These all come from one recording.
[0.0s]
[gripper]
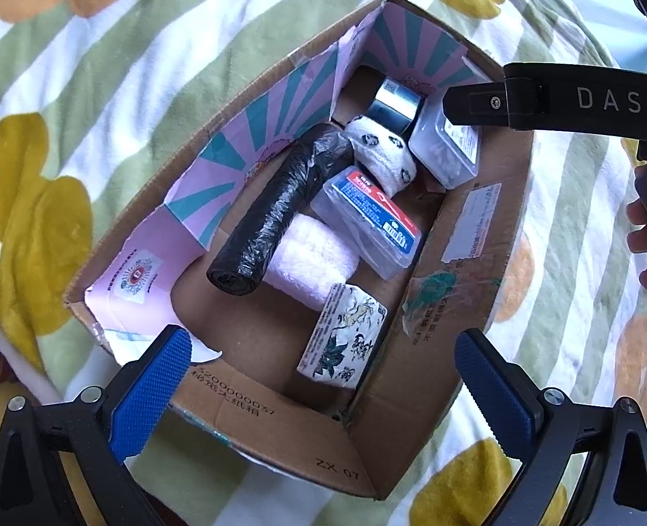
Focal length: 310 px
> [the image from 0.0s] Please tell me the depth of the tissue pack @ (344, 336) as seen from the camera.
That's 18.6 cm.
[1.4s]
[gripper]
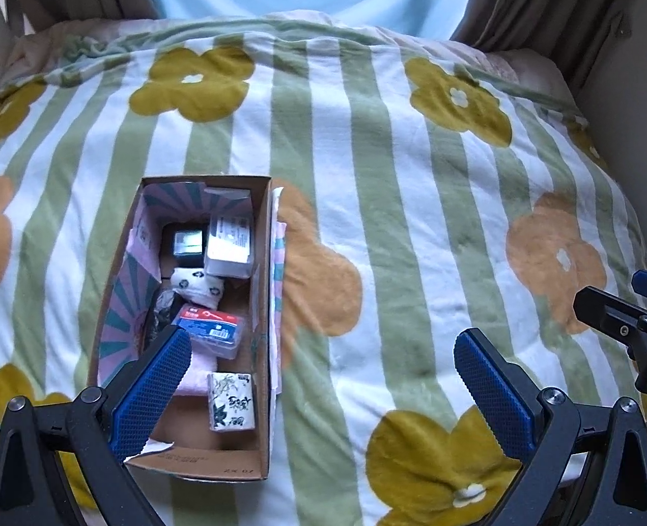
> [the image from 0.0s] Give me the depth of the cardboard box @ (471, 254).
The cardboard box @ (471, 254) sits about 18.4 cm away.
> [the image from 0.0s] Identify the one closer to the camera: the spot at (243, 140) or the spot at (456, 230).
The nearer one is the spot at (243, 140).
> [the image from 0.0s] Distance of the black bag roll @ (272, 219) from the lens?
Depth: 17.6 cm.
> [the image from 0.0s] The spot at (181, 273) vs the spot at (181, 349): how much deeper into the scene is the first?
Looks like 10.4 cm.
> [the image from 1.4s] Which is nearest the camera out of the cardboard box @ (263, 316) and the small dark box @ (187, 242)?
Going with the cardboard box.
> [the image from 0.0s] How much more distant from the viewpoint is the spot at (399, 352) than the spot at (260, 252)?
Looks like 2.7 cm.
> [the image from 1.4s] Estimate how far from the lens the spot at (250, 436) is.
Depth: 30.5 cm.
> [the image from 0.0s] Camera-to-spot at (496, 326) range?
About 27.1 cm.
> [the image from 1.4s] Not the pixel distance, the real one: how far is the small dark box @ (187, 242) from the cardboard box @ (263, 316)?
They're about 16.2 cm apart.
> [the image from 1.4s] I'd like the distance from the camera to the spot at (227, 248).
The depth is 35.2 cm.
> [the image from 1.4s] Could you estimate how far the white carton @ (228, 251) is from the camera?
35.1 cm from the camera.
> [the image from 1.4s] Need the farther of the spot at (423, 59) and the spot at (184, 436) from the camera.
The spot at (423, 59) lies farther out.
